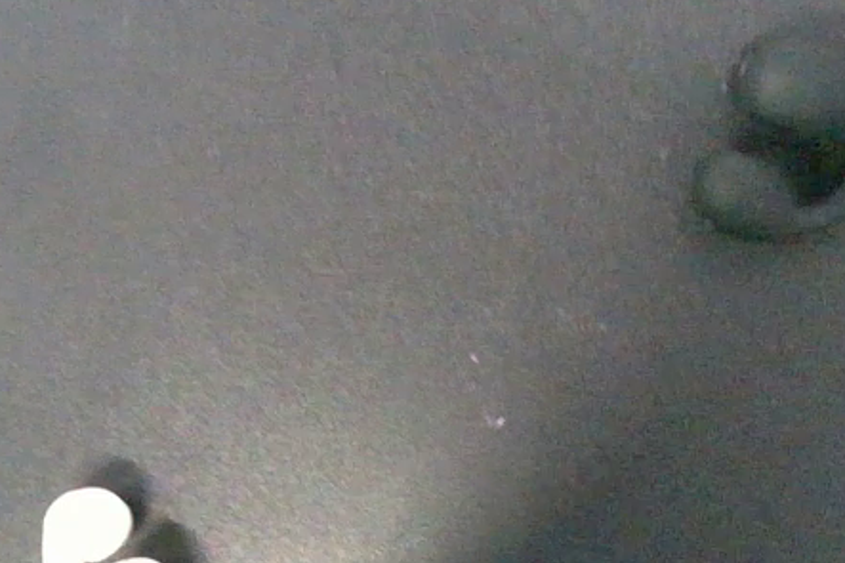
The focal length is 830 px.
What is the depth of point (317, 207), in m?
0.13
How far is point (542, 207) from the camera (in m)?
0.12
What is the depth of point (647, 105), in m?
0.12
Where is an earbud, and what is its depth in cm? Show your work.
Pixel: (777, 184)
Edge pixels: (764, 240), (836, 36)
Size in pixels = √((836 − 764)² + (240 − 36)²) = 216 px
True size ≈ 2.5 cm
Depth = focal length × true size / size in pixels = 830 × 2.5 / 216 = 9.6 cm
